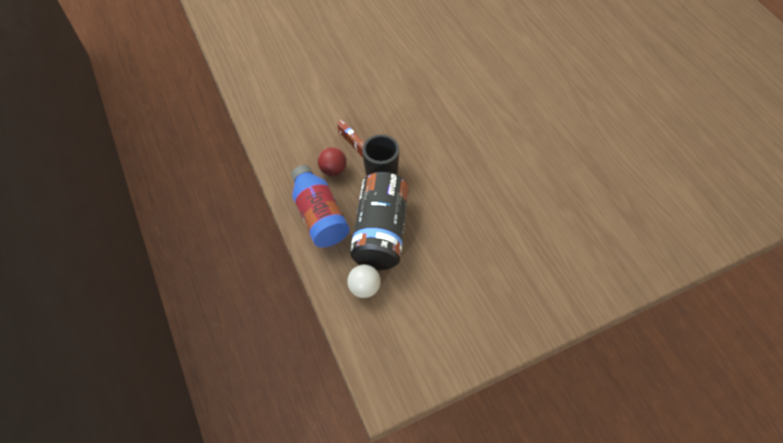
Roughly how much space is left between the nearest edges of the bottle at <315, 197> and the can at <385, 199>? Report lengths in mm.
8 millimetres

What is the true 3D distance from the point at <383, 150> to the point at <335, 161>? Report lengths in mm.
76 millimetres

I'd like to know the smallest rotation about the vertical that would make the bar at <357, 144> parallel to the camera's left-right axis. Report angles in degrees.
52°

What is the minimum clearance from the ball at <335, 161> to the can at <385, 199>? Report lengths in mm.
46 millimetres

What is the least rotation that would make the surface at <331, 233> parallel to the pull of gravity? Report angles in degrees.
0°

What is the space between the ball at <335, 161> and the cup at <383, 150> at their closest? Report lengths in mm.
25 millimetres

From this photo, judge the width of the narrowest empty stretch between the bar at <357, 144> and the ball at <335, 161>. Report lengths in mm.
27 millimetres

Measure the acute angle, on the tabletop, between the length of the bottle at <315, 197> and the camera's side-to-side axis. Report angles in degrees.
65°

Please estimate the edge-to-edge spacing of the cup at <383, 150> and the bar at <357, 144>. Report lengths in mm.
6 millimetres

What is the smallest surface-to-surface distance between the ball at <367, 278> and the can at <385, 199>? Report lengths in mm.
5 millimetres

